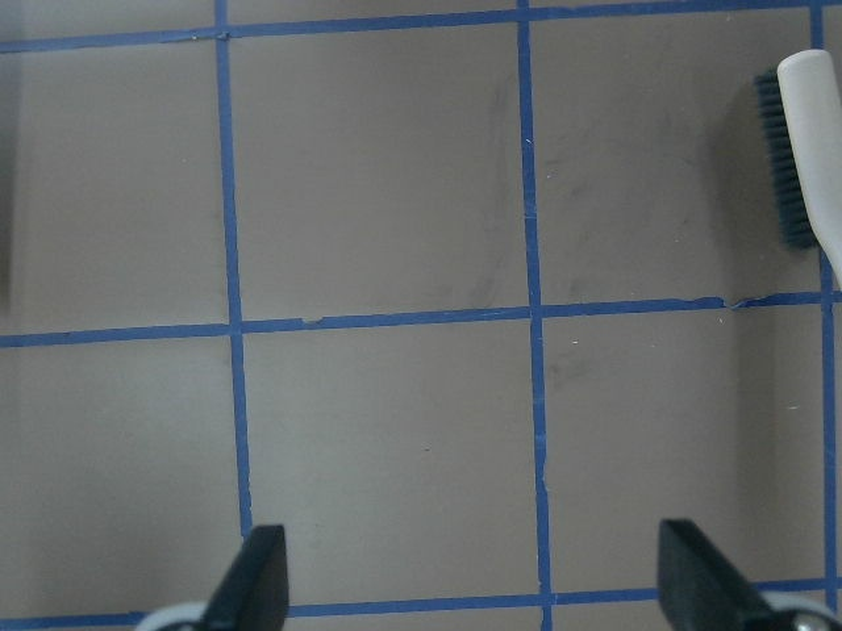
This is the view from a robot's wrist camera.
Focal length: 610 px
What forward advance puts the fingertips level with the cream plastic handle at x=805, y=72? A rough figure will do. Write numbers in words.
Twelve inches
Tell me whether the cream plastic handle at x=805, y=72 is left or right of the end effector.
Right
